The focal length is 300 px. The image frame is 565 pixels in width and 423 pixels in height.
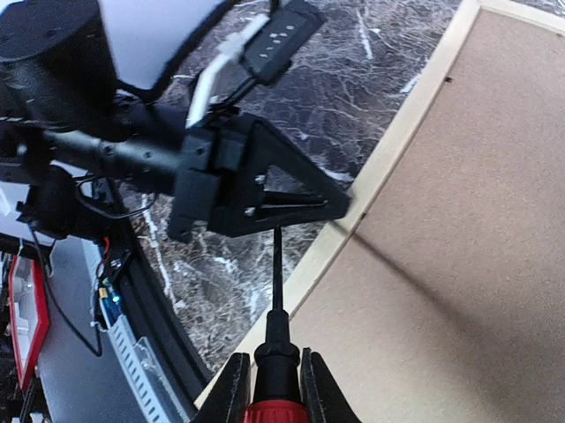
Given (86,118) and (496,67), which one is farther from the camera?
(496,67)

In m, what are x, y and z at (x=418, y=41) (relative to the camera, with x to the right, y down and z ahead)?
(0.134, -0.158, 0.228)

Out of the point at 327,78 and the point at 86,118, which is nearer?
the point at 86,118

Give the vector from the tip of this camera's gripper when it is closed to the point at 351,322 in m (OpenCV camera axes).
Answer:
(0.048, 0.018, 0.085)

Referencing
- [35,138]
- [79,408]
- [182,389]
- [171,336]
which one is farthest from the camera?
[79,408]

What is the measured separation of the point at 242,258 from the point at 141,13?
0.456m

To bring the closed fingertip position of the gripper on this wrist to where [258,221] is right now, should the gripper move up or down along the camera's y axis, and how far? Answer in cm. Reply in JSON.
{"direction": "up", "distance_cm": 4.6}

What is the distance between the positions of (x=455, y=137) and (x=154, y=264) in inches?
12.80

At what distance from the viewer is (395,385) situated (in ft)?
0.497

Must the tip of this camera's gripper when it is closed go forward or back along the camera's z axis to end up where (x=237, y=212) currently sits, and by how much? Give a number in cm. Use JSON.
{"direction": "forward", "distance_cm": 8.0}

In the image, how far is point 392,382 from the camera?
0.503 feet

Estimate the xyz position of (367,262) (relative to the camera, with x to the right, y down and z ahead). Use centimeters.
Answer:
(5.9, 3.2, 18.5)

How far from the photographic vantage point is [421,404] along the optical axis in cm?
13.9

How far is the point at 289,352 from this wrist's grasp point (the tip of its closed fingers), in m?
0.013

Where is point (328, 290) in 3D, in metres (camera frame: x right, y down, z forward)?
(0.036, 0.052, 0.194)

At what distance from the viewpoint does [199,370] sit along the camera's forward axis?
0.254 m

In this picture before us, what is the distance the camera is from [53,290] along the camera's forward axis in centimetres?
50.5

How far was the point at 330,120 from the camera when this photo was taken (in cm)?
25.6

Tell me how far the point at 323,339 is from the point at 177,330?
16.9cm

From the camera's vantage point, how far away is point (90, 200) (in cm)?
37.6

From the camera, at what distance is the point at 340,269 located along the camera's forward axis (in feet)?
0.635

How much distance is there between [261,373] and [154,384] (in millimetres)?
277

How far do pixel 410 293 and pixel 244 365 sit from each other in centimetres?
12.6

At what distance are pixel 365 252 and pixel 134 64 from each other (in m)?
0.504

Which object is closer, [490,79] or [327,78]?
[490,79]

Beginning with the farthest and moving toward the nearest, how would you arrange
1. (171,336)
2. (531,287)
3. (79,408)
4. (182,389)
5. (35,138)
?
(79,408) > (171,336) > (182,389) > (35,138) > (531,287)

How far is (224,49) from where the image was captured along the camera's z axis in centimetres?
13.7
